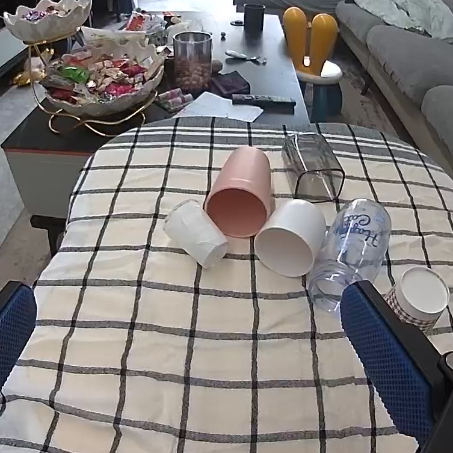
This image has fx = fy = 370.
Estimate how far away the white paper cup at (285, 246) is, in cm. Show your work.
Physical span: about 8.3 cm
Edge pixels: (275, 272), (304, 201)
Apparent span = sqrt((304 - 275)^2 + (272 - 201)^2) = 77 px
Distance from the camera = focal length * physical span / apparent span = 370 * 8.3 / 77 = 39.9 cm
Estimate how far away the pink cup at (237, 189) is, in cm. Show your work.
Physical span: about 7.1 cm
Edge pixels: (217, 178), (272, 208)
Apparent span = sqrt((272 - 217)^2 + (208 - 178)^2) = 63 px
Distance from the camera = focal length * physical span / apparent span = 370 * 7.1 / 63 = 41.7 cm
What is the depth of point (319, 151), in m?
0.471
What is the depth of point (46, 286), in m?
0.379
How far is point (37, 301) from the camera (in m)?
0.362
